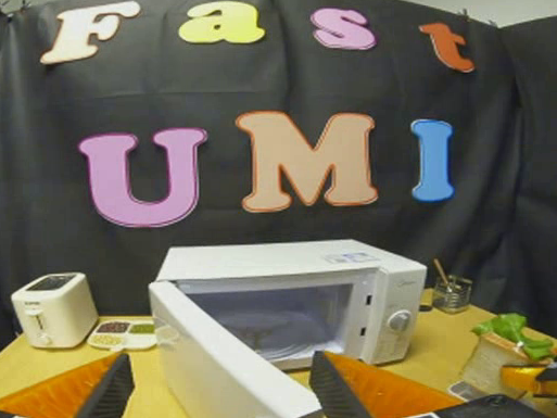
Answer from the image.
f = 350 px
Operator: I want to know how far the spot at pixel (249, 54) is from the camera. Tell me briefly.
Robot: The spot at pixel (249, 54) sits 0.789 m from the camera.
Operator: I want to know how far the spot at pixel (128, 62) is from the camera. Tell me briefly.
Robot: The spot at pixel (128, 62) sits 0.734 m from the camera.
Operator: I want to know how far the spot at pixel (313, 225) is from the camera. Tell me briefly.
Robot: The spot at pixel (313, 225) sits 0.854 m from the camera.
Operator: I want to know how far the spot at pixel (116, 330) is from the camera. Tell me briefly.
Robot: The spot at pixel (116, 330) sits 0.679 m from the camera.
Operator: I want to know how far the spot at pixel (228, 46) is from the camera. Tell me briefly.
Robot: The spot at pixel (228, 46) sits 0.777 m from the camera.
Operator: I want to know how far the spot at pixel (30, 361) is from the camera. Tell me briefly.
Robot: The spot at pixel (30, 361) sits 0.476 m from the camera.
